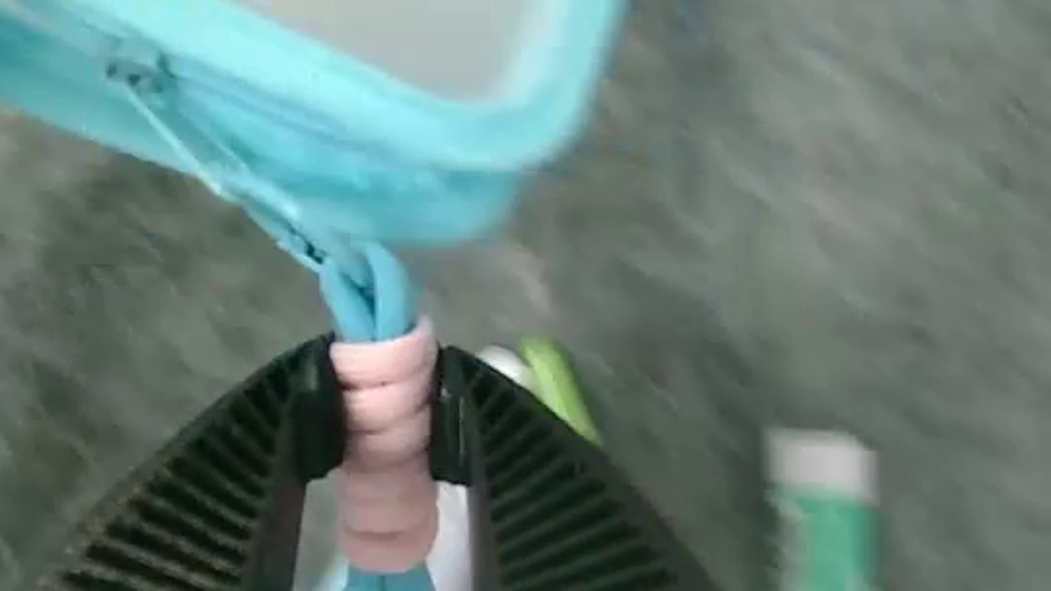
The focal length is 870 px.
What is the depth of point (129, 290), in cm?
21.5
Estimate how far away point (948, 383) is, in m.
0.215
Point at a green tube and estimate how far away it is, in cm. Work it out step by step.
Pixel: (822, 553)
Edges: (779, 565), (878, 561)
Span in pixels = √((878 − 779)² + (565 − 561)²) = 99 px
Physical span ≈ 2.4 cm
Depth = focal length × physical span ÷ span in pixels = 870 × 2.4 ÷ 99 = 21.1 cm
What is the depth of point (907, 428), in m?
0.213
